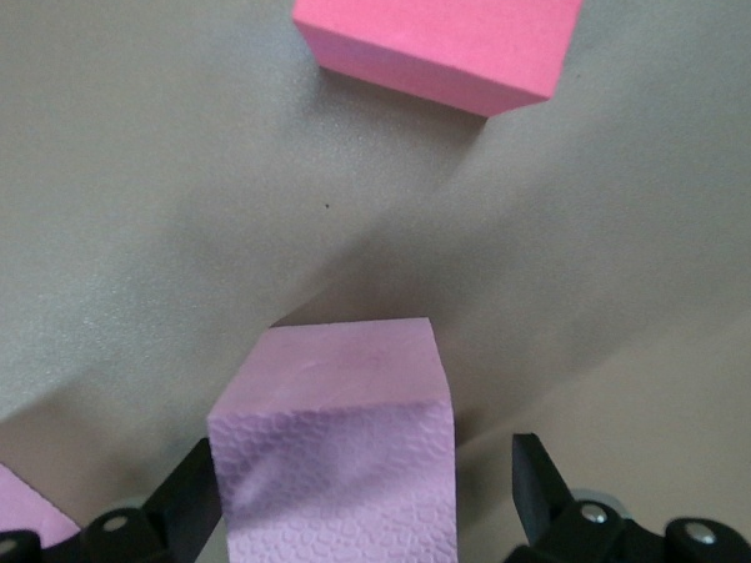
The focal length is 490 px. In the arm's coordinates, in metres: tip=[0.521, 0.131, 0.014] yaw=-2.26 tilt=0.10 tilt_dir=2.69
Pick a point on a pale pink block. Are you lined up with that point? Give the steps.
Pale pink block: pixel (26, 509)
Spot straight below the gripper: (370, 441)
Offset right in the image ≈ -0.130 m
Offset up in the image ≈ -0.034 m
Image right, in the arm's axes = (cos(yaw), sin(yaw)) = (cos(-2.26), sin(-2.26)) = (-0.636, -0.772)
Image up, in the arm's axes = (-sin(yaw), cos(yaw)) = (0.772, -0.636)
Move = offset right · image right + offset up · image up = -0.130 · (-0.636, -0.772) + (-0.034) · (0.772, -0.636) = (0.056, 0.122) m
New position = tip + move = (0.521, 0.131) + (0.056, 0.122) = (0.577, 0.253) m
Length of the move = √(0.056² + 0.122²) = 0.134 m
Lined up (within 0.02 m)? 0.134 ≥ 0.02, so no
